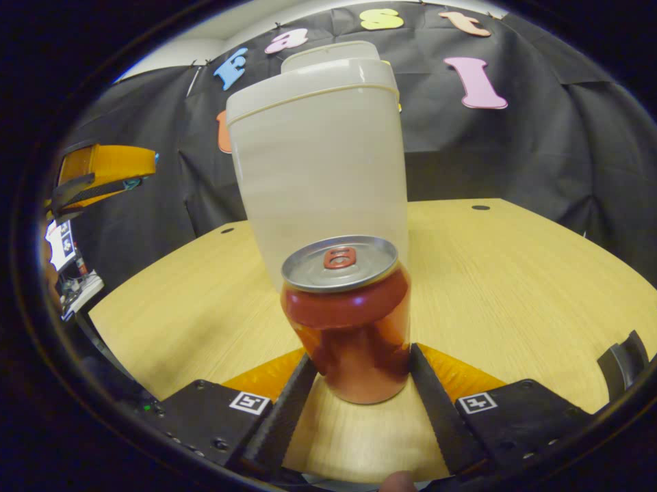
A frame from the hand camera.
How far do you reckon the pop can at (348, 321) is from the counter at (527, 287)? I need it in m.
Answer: About 0.226 m
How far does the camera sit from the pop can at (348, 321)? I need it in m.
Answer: About 0.081 m
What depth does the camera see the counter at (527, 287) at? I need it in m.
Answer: About 0.163 m
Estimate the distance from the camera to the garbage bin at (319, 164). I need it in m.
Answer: About 0.193 m
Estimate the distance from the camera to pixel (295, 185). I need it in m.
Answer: About 0.206 m
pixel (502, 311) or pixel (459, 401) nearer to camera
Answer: Pixel (459, 401)
